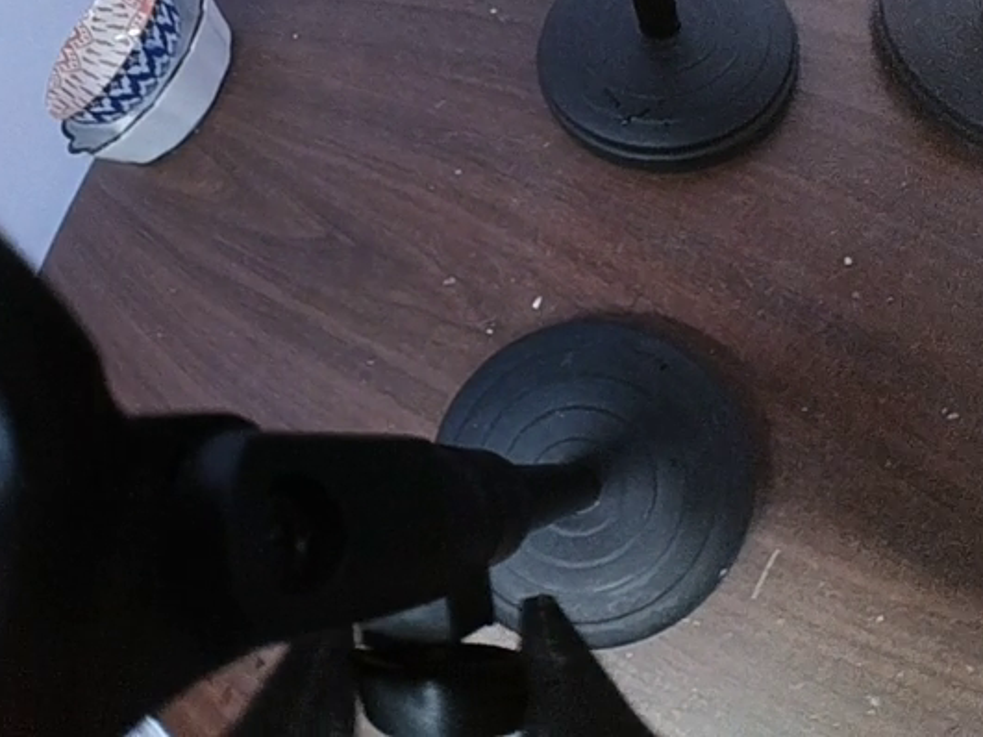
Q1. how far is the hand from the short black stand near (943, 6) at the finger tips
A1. about 273mm

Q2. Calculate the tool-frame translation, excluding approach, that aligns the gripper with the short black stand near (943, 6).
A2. 201mm to the right, 120mm up

